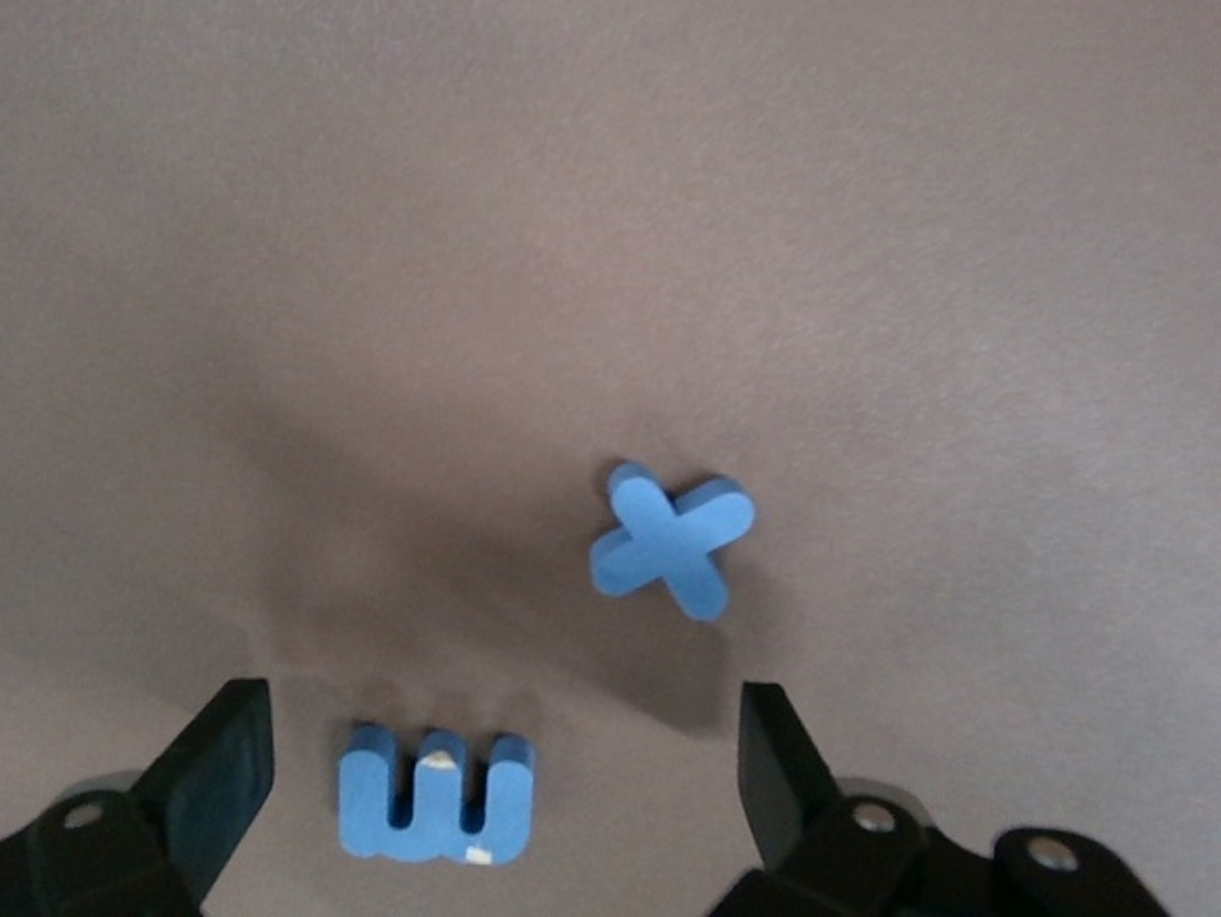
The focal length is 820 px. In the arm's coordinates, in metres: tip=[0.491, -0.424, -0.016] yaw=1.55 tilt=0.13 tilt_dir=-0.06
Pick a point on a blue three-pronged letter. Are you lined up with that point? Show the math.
Blue three-pronged letter: at (437, 794)
Where the gripper would land: (505, 729)
Offset right in the picture ≈ -0.012 m
Offset up in the picture ≈ -0.004 m
Picture right, in the arm's axes = (cos(yaw), sin(yaw)) = (cos(1.55), sin(1.55)) = (0.021, 1.000)
Picture up, in the arm's axes = (-sin(yaw), cos(yaw)) = (-1.000, 0.021)
Move = offset right × picture right + offset up × picture up = -0.012 × (0.021, 1.000) + (-0.004) × (-1.000, 0.021) = (0.004, -0.012) m
Goal = tip + move = (0.491, -0.424) + (0.004, -0.012) = (0.495, -0.436) m
Length of the move = √(0.004² + (-0.012)²) = 0.013 m
Lined up (within 0.02 m)? 0.013 < 0.02, so yes
